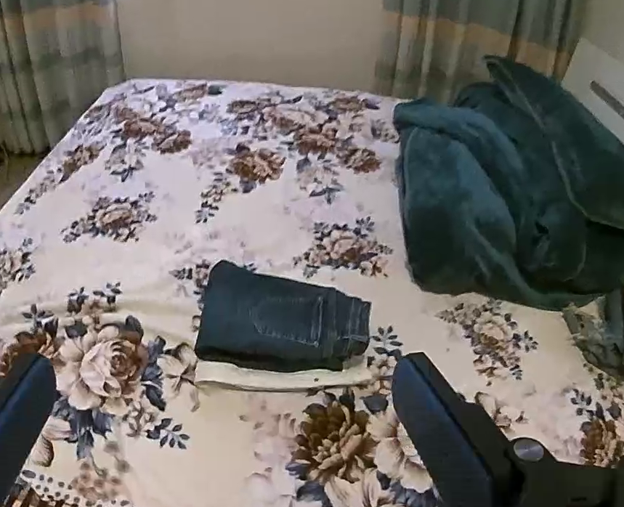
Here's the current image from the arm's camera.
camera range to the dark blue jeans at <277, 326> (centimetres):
75.5
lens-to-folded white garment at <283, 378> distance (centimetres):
73.8
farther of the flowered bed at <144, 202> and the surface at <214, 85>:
surface at <214, 85>
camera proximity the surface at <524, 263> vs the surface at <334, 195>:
surface at <524, 263>
